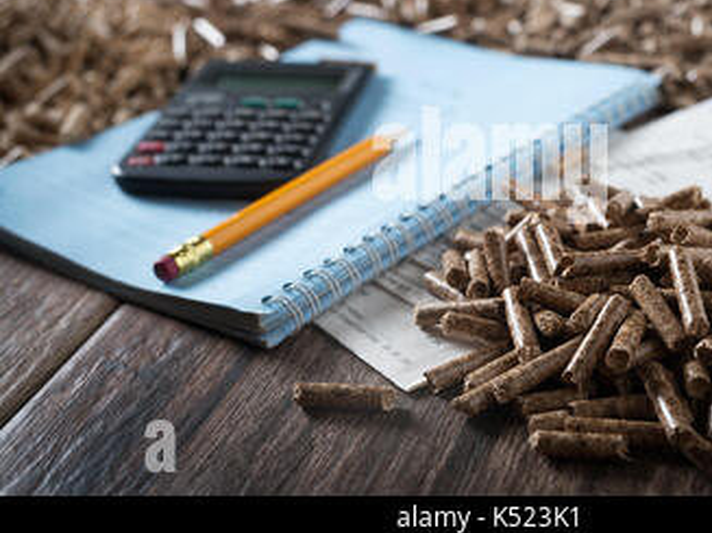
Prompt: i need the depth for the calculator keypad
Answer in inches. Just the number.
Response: 17

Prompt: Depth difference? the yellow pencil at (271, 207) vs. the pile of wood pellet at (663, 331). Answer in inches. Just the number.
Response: 2

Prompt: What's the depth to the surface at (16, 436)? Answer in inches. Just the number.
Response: 14

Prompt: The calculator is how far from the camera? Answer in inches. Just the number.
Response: 17

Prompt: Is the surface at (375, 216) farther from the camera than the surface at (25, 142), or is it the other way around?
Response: surface at (25, 142)

